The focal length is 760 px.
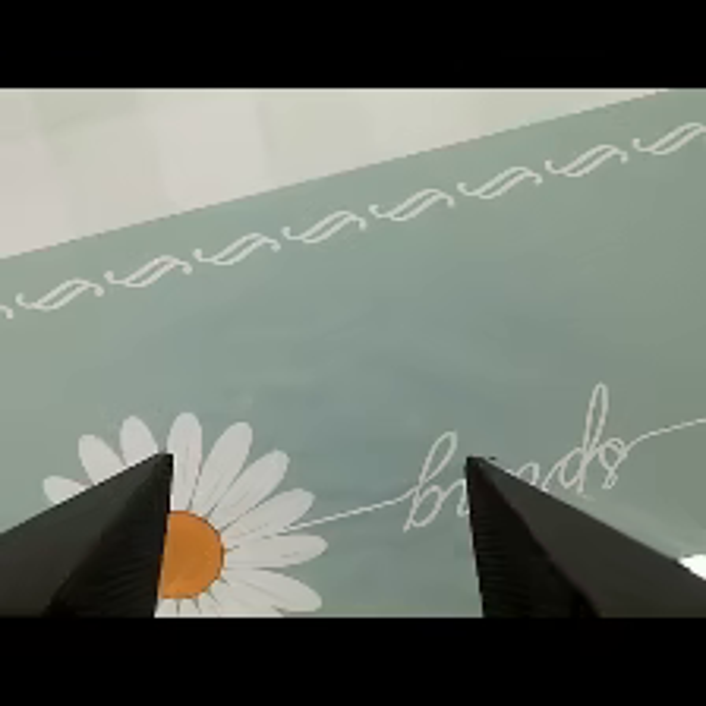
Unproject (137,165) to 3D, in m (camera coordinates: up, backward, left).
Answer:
(0.075, -0.283, 0.072)

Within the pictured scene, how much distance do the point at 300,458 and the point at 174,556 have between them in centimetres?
6.5

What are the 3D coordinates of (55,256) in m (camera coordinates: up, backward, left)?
(0.041, -0.287, 0.104)

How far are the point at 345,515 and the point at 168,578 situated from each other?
77 mm

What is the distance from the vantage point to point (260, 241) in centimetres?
29.2

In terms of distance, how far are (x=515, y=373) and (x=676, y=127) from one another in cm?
11.4

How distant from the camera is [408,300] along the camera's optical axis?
30.0 centimetres

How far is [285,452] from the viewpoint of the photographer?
0.307 metres

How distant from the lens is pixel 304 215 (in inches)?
11.46

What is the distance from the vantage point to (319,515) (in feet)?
1.024

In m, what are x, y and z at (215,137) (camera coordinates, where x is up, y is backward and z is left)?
(0.085, -0.283, 0.042)

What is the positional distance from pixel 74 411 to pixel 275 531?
94 mm

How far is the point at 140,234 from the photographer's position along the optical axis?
28.8 centimetres

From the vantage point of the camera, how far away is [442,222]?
29.6 cm

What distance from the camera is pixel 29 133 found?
27.8 cm

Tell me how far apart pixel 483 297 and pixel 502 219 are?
0.104 ft

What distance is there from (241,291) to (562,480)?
155 mm

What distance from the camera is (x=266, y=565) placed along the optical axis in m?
0.314
